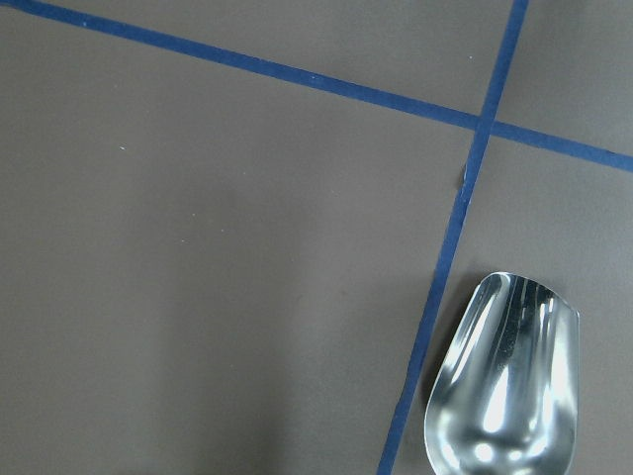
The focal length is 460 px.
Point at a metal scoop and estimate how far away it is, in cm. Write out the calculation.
Pixel: (506, 380)
Edges: (438, 373), (578, 373)
Size in pixels = 578 - 438 = 140 px
Actual size ~ 9.3 cm
Depth = focal length * actual size / size in pixels = 460 * 9.3 / 140 = 30.6 cm
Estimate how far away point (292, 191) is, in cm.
32.1
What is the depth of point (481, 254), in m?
0.320
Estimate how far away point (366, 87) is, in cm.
31.5
